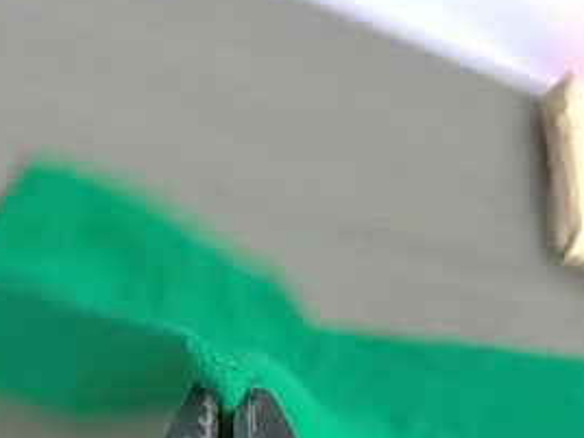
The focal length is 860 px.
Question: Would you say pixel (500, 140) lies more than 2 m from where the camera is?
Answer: no

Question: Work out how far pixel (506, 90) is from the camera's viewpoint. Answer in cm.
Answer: 96.1 cm

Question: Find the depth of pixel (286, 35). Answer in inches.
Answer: 31.8 in

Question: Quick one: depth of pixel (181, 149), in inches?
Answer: 26.8 in

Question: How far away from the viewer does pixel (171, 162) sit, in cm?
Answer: 66.8 cm

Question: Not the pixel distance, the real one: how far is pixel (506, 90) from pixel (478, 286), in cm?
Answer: 26.8 cm

